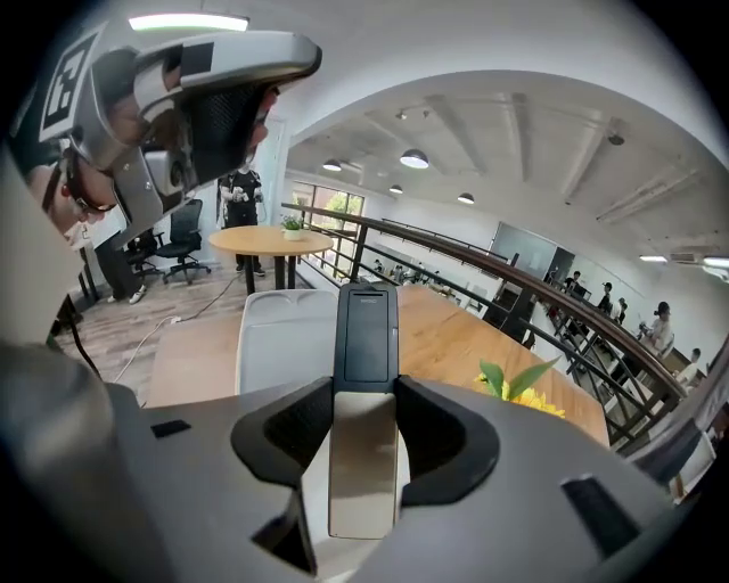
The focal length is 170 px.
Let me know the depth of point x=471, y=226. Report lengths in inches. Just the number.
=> 197.6
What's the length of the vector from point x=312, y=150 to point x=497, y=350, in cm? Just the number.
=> 605.5
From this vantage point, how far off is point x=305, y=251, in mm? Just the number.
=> 991
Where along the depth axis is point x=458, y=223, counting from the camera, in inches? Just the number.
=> 207.3
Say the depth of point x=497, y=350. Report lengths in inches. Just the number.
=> 18.6
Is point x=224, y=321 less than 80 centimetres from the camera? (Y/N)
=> Y
